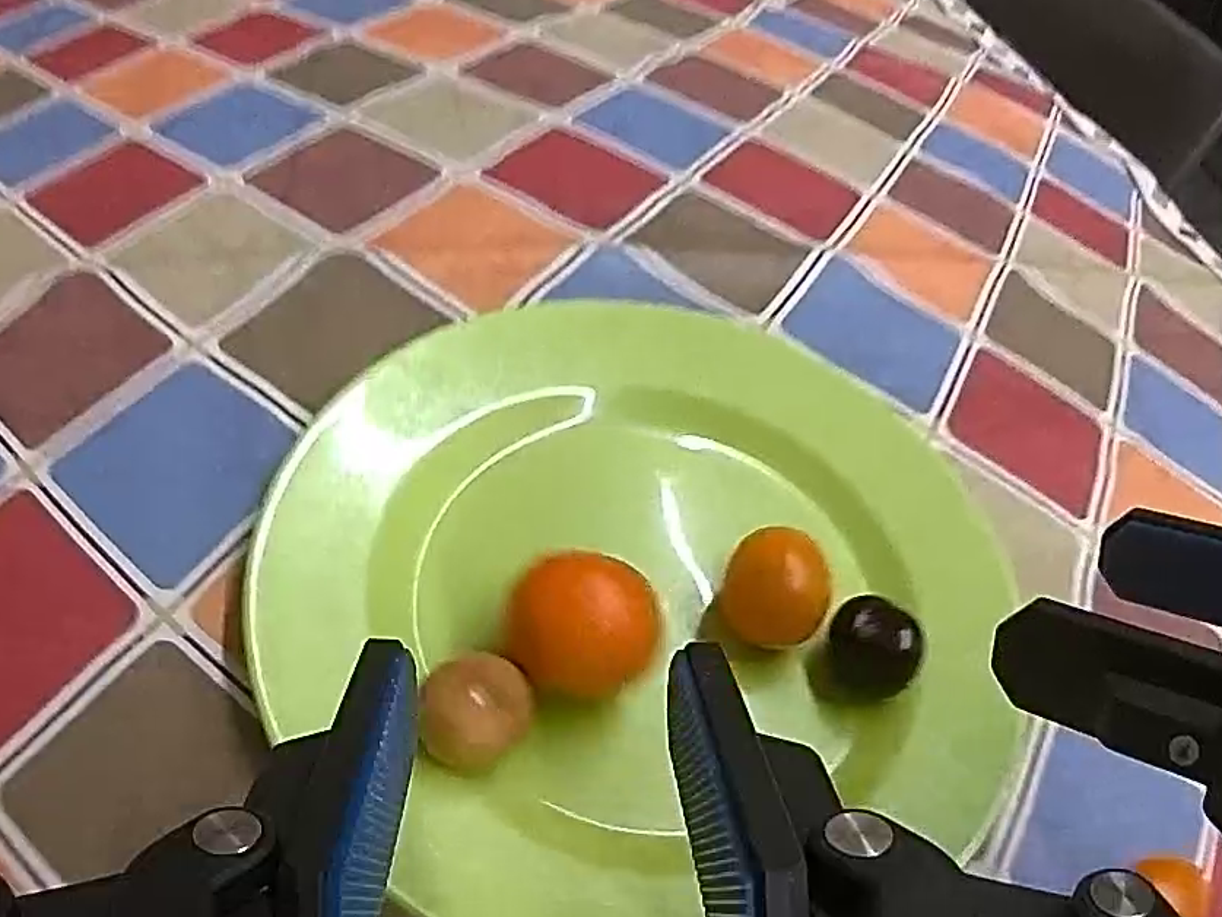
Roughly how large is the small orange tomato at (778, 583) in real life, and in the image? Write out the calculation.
Physical span ≈ 3.4 cm
Edges: (754, 648), (799, 530)
Span in pixels = √((799 - 754)² + (648 - 530)²) = 126 px
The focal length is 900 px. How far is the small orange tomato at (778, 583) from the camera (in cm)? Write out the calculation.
Depth = focal length · physical span / span in pixels = 900 · 3.4 / 126 = 24.3 cm
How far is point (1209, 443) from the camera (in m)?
0.340
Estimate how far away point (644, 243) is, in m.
0.369
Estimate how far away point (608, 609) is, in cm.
20.9
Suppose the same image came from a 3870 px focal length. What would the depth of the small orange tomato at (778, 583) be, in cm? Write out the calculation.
Depth = focal length · physical span / span in pixels = 3870 · 3.4 / 126 = 104.4 cm
